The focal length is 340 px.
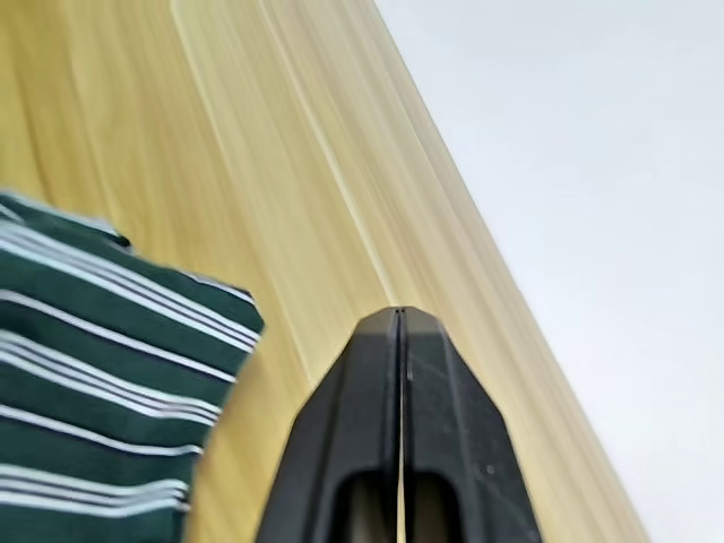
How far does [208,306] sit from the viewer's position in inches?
7.61

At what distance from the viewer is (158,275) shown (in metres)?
0.180

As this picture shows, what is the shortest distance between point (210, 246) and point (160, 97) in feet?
0.406

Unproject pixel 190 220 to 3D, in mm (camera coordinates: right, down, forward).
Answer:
(-115, -46, 221)

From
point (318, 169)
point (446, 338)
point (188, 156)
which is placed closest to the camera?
point (446, 338)

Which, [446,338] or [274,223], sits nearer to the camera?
[446,338]

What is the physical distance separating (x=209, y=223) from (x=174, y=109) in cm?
9.8

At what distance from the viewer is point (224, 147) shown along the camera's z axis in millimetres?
273

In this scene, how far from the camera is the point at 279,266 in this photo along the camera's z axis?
26.0 centimetres

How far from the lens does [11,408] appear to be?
130 mm

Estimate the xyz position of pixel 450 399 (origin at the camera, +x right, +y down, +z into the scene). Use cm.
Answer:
(1.4, 1.9, 6.1)

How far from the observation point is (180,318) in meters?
0.181

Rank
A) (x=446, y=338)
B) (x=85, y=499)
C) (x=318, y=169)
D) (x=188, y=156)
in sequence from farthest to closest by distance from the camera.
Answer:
(x=318, y=169), (x=188, y=156), (x=85, y=499), (x=446, y=338)

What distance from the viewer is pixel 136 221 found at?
7.62 inches

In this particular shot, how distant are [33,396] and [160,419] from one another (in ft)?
0.159

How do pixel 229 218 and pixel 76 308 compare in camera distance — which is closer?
pixel 76 308

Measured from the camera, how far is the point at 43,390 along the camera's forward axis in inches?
5.52

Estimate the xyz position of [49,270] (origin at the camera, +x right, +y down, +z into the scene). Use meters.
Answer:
(-0.141, -0.009, 0.150)

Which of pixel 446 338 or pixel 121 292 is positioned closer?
pixel 446 338

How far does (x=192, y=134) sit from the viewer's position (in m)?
0.257

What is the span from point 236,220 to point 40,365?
142mm

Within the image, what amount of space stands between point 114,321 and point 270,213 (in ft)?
0.475

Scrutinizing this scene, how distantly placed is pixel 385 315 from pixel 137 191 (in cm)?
19.9
